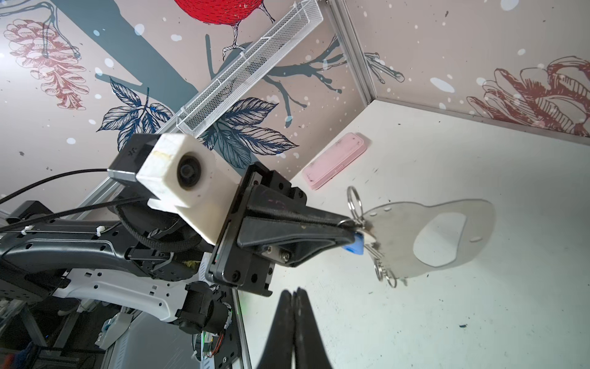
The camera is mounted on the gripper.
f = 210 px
Q1. Roughly how much farther back than the spot at pixel (242, 250) is the spot at pixel (289, 128)?
A) 57.9 centimeters B) 100.3 centimeters
A1. A

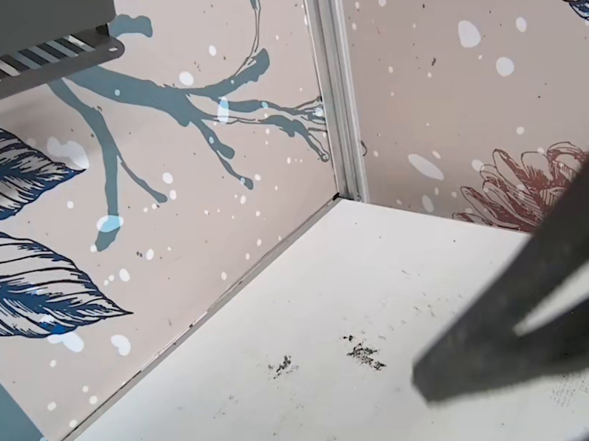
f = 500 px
Q2. Roughly how much farther back than the spot at pixel (486, 303) is the spot at pixel (121, 294)?
A) 25.1 centimeters B) 12.5 centimeters C) 50.4 centimeters
A2. C

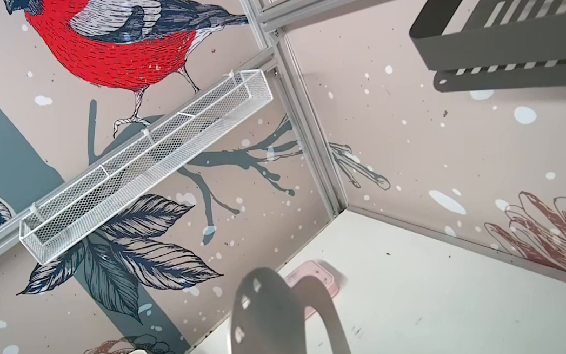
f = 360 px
Q3. Roughly how much farther back than the spot at pixel (38, 328) is the spot at pixel (248, 222)?
A) 14.8 centimeters B) 46.1 centimeters C) 21.6 centimeters D) 31.6 centimeters
A3. C

